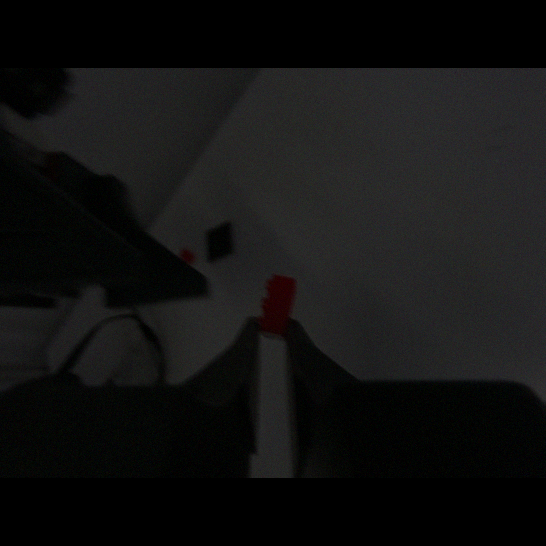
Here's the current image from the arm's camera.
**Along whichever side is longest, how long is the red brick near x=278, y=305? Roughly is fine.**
About 1in

